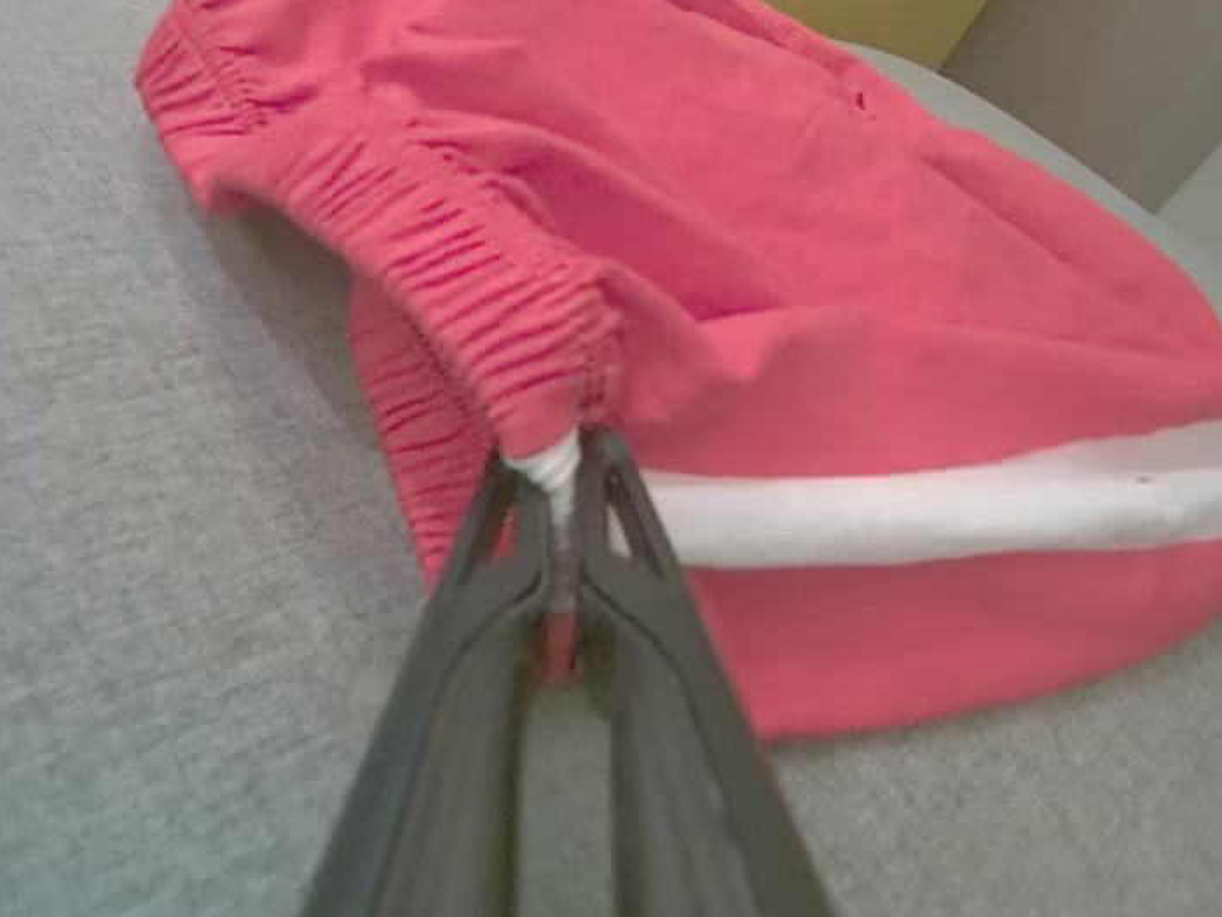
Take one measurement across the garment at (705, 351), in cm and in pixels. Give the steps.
Real size ~ 23.1 cm
Opposite edges: (159, 24), (1182, 636)
Size in the image = sqrt((1182 - 159)**2 + (636 - 24)**2) = 1192 px
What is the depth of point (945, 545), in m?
0.137
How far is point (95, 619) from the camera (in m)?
0.102
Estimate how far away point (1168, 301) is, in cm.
22.3
